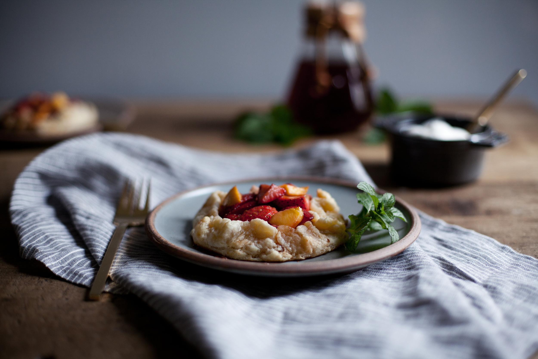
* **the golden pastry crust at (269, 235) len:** 11.7 centimeters.
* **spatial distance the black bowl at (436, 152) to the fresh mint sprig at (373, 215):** 19.3 centimeters.
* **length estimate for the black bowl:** 12.0 centimeters.
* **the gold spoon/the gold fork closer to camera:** The gold fork.
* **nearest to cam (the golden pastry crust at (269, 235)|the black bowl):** The golden pastry crust.
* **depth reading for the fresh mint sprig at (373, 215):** 50.3 centimeters.
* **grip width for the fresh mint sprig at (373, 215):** 5.3 centimeters.
